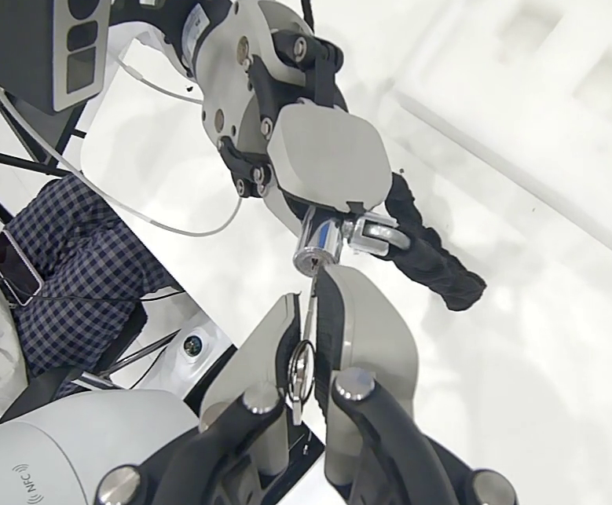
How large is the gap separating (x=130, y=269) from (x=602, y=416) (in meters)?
0.73

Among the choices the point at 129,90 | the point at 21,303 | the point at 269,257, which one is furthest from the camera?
the point at 21,303

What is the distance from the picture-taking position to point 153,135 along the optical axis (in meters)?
0.56

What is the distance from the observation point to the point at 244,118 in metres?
0.20

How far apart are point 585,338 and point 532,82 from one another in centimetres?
23.8

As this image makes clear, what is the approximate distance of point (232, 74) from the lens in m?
0.20

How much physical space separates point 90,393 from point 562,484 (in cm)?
51.2

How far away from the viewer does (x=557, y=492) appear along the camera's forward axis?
319 mm

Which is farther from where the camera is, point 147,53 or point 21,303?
point 21,303

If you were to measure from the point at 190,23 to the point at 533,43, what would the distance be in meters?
0.30

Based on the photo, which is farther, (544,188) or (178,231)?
(178,231)

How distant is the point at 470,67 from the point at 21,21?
34.6cm

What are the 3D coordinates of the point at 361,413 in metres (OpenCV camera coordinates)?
(0.011, 0.034, 0.076)

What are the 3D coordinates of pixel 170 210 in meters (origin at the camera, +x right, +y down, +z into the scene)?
(-0.194, -0.059, 0.542)

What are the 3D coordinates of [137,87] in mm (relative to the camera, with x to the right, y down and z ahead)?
(-251, -243, 579)

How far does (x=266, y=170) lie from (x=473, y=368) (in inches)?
11.80

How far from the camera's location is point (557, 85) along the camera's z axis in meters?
0.33

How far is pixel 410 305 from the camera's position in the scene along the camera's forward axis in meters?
0.40

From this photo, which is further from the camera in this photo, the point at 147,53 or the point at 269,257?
the point at 147,53

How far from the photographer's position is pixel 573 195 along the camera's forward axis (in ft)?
1.01

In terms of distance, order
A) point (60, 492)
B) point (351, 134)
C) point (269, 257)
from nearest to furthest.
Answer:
point (351, 134) < point (60, 492) < point (269, 257)

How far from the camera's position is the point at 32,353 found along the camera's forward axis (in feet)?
2.33

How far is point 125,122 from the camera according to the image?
587 mm
